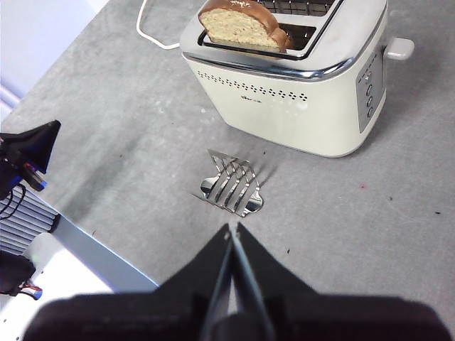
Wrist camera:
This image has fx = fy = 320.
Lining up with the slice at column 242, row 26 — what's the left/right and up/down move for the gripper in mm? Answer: The move is 10 mm to the right and 91 mm up.
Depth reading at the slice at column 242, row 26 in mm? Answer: Estimated at 361 mm.
